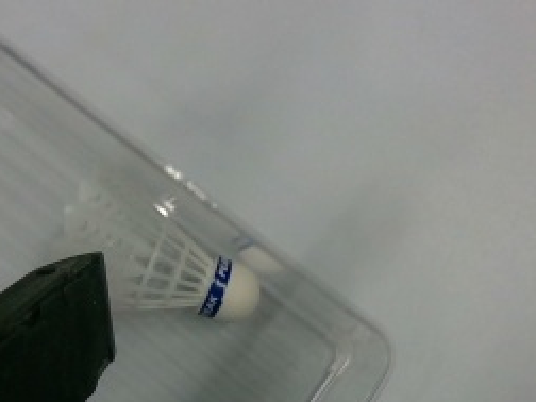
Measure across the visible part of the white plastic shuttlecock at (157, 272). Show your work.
Real size ≈ 9.4 cm
Edges: (64, 211), (231, 320)
Size in the image = √((231 − 64)² + (320 − 211)²) = 199 px
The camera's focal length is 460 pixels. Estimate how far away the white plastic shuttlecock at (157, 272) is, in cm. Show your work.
Depth = focal length × real size ÷ size in the image = 460 × 9.4 ÷ 199 = 21.7 cm
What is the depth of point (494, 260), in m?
0.224
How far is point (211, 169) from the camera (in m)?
0.224
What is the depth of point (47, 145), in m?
0.221
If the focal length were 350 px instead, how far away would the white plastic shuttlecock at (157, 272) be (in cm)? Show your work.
Depth = focal length × real size ÷ size in the image = 350 × 9.4 ÷ 199 = 16.5 cm
